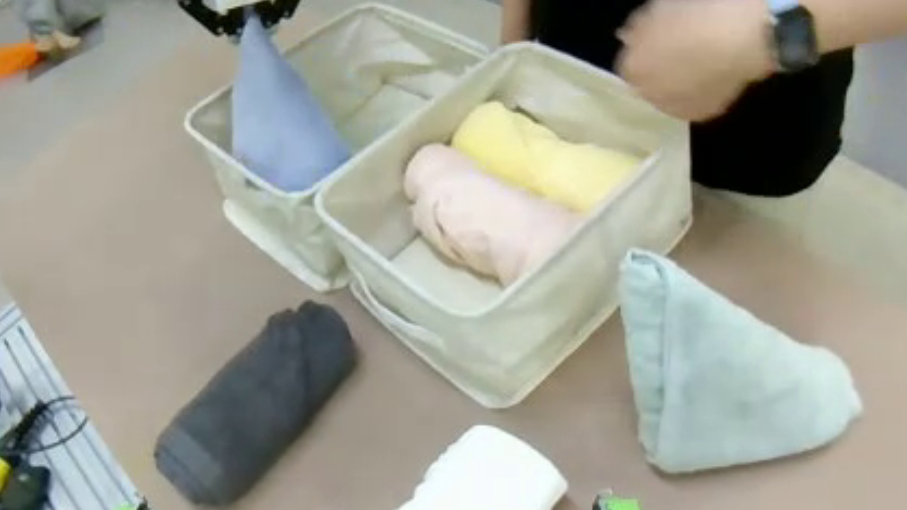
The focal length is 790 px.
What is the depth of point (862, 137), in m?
1.83
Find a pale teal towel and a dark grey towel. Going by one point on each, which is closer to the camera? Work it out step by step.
Pale teal towel: at (725, 389), depth ≈ 51.3 cm
Dark grey towel: at (220, 443), depth ≈ 63.6 cm
Comparison: 51.3 < 63.6
Closer: pale teal towel
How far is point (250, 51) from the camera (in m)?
0.72
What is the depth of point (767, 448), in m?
0.55
